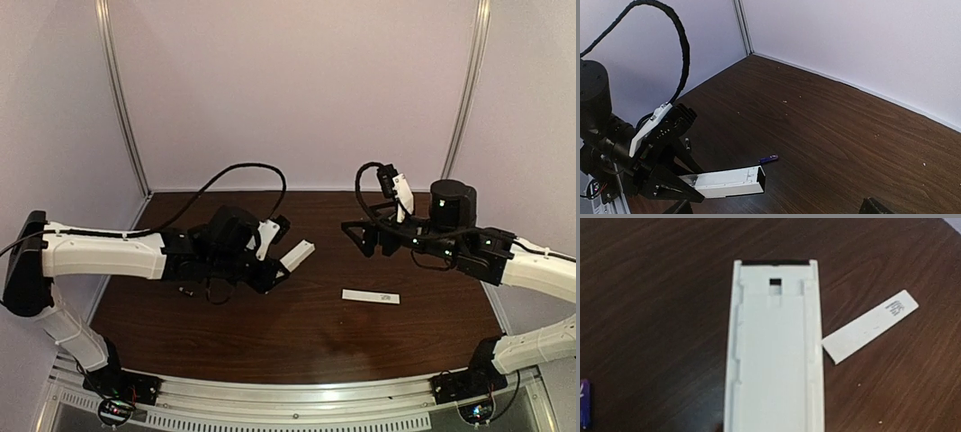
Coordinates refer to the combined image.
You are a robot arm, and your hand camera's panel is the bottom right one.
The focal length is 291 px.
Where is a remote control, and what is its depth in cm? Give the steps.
Pixel: (774, 406)
Opposite edges: (724, 410), (824, 410)
Span in pixels = 824 - 724 = 100 px
Real span: about 2.9 cm
Depth = focal length * real span / span in pixels = 291 * 2.9 / 100 = 8.4 cm
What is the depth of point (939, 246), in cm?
40.3
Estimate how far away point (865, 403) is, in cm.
26.7
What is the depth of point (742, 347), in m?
0.087
